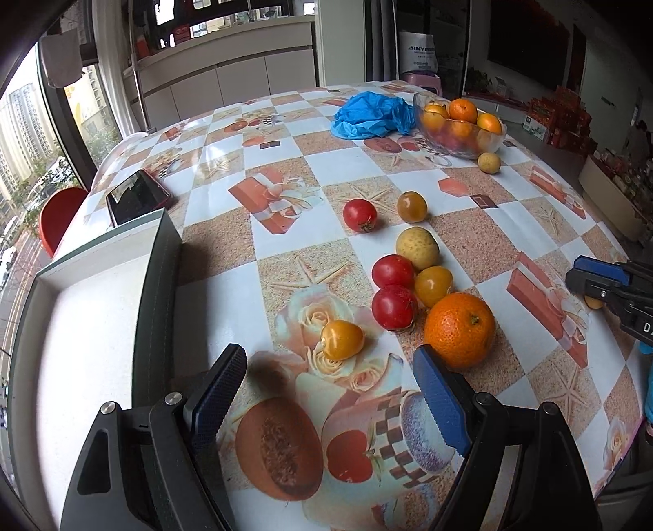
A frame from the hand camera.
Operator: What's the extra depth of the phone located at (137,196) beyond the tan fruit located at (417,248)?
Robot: 88 mm
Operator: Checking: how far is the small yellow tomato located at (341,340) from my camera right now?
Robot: 113 mm
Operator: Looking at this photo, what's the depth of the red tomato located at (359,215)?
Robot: 161 mm
